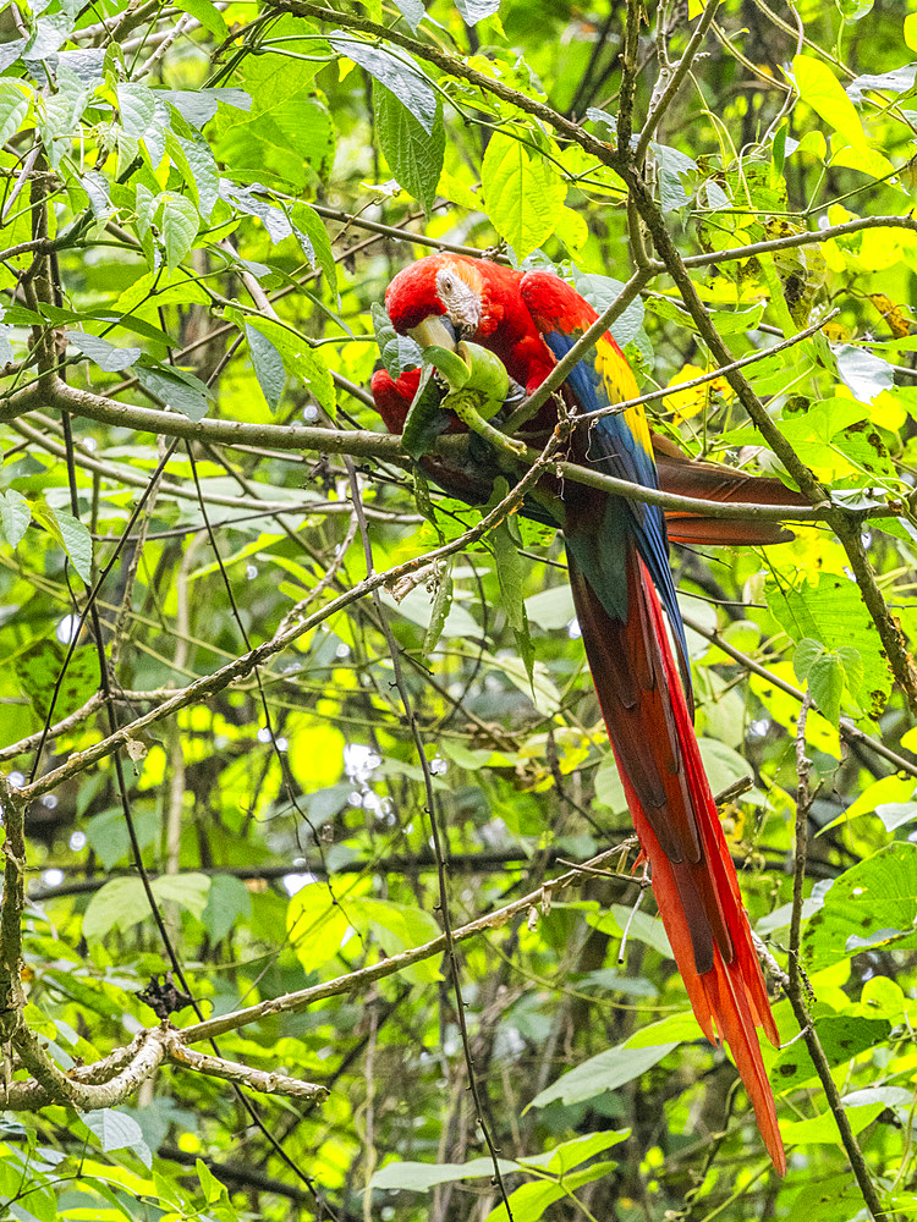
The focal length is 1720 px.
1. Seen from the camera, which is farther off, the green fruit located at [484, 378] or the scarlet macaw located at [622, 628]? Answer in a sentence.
As for the green fruit located at [484, 378] and the scarlet macaw located at [622, 628], the farther away is the scarlet macaw.
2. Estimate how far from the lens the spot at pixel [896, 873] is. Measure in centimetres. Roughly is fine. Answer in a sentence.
The distance from the camera to the spot at pixel [896, 873] comes out to 121 centimeters.
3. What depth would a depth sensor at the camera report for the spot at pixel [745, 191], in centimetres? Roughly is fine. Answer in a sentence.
The camera depth at the spot at pixel [745, 191] is 115 centimeters.
